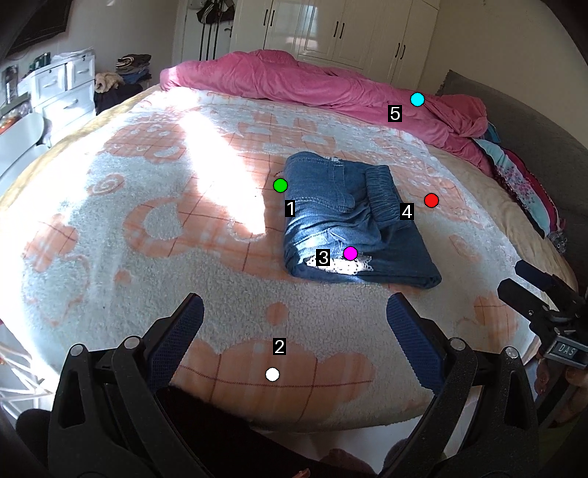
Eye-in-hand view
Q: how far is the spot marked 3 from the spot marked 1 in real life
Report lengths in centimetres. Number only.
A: 15.4
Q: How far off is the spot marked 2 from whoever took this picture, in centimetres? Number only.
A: 15.0
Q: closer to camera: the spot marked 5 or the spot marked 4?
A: spot marked 4
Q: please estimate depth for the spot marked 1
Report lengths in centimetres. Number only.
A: 31.7
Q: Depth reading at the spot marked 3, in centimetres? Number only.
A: 21.5
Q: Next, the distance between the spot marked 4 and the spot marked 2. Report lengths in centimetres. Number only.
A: 41.2
